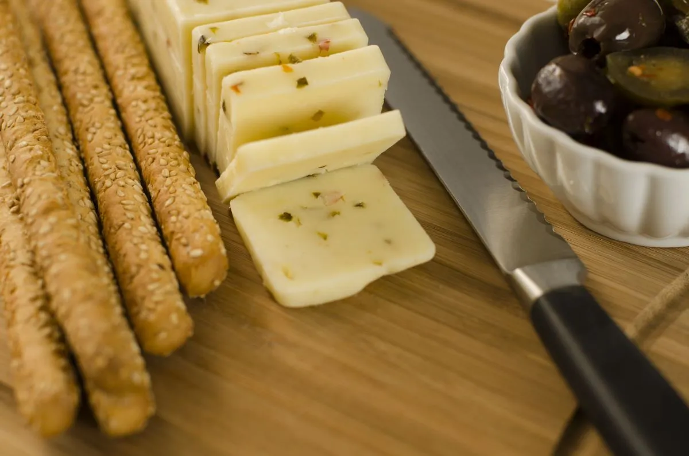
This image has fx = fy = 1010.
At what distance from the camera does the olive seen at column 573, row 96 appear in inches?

Close to 10.8 in.

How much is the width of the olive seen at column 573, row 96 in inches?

0.8 in

